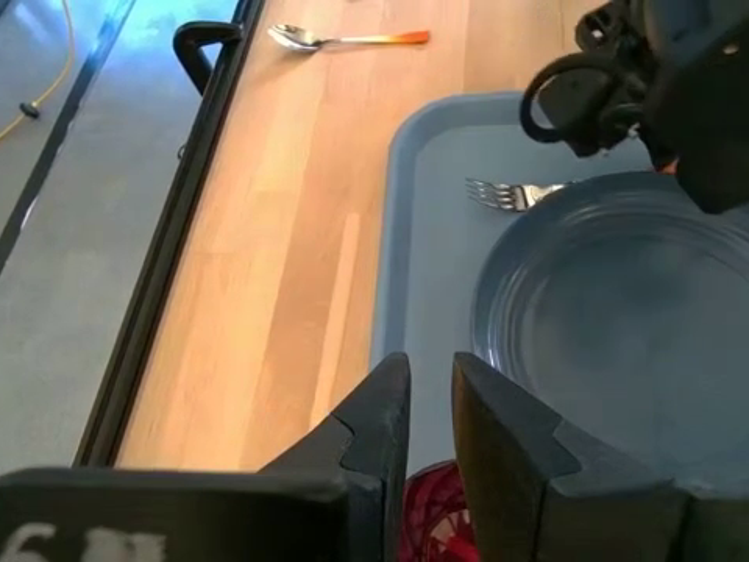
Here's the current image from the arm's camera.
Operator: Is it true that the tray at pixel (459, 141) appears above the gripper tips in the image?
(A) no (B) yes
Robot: B
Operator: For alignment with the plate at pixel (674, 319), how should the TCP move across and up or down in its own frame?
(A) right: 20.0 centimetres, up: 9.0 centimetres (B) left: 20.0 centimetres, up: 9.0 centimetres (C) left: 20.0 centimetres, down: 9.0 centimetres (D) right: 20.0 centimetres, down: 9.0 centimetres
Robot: D
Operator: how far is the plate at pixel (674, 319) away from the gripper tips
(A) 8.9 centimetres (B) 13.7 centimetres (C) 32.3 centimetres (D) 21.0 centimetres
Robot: C
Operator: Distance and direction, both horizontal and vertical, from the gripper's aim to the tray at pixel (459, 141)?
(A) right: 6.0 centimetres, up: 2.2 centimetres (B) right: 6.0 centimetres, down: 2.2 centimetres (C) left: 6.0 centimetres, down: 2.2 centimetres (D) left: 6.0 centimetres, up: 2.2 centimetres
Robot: A
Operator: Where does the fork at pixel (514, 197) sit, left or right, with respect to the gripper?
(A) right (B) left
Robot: A
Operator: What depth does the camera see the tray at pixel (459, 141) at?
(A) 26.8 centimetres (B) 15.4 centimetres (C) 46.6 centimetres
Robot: C
